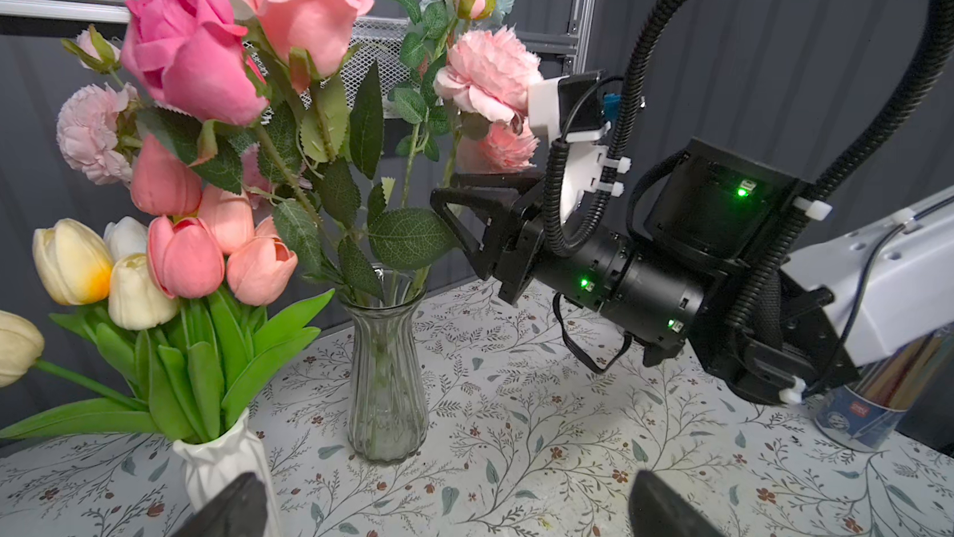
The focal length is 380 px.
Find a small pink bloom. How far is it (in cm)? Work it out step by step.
Location: (487, 76)
Edge pixels: (447, 52), (527, 88)
Size in the image = sqrt((527 - 447)^2 + (88 - 52)^2) = 88 px
Actual size ≈ 6.0 cm
Depth = focal length * actual size / size in the image = 380 * 6.0 / 88 = 25.9 cm
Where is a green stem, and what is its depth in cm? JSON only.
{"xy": [57, 371], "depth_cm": 20.9}
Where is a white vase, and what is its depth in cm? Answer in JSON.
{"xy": [228, 456], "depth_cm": 28.7}
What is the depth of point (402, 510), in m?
0.421
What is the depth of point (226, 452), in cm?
28.3
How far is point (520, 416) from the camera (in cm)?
53.7
